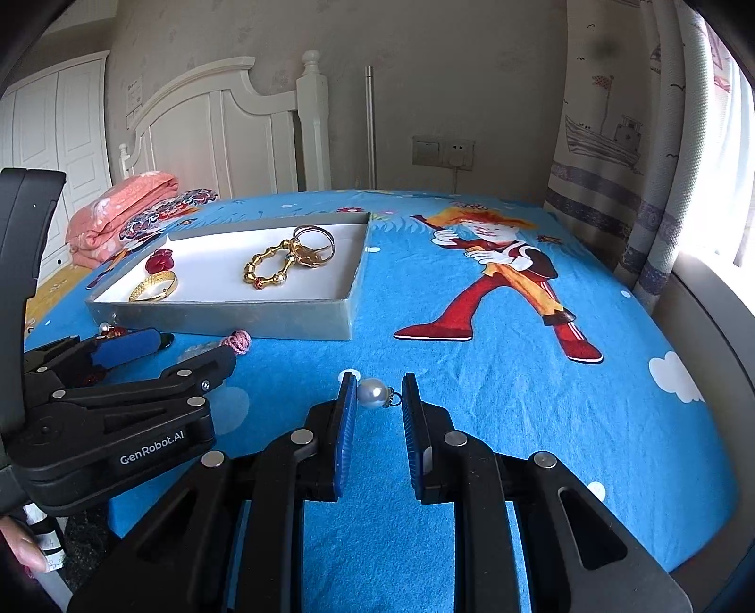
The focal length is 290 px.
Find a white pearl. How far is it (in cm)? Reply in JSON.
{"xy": [371, 392], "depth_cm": 11.7}
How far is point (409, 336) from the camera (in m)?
0.189
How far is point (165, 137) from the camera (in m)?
0.914
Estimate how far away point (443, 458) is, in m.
0.070
